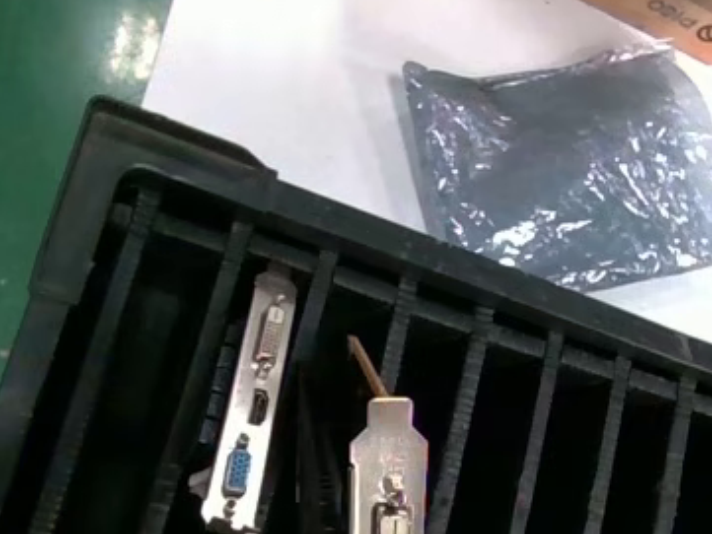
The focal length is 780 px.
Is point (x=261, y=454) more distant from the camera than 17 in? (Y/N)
N
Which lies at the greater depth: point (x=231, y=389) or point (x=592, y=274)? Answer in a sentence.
Out of point (x=231, y=389) and point (x=592, y=274), the one further from the camera is point (x=592, y=274).
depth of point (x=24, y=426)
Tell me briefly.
The camera's distance to point (x=24, y=426) comes out to 10.5 in.
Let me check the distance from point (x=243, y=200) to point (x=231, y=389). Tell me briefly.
The estimated distance from point (x=231, y=389) to point (x=243, y=200) is 2.9 in.
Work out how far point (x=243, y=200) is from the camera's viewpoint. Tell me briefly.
Point (x=243, y=200) appears at a camera distance of 11.8 in.
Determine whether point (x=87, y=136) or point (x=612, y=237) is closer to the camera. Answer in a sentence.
Out of point (x=87, y=136) and point (x=612, y=237), closest to the camera is point (x=87, y=136).
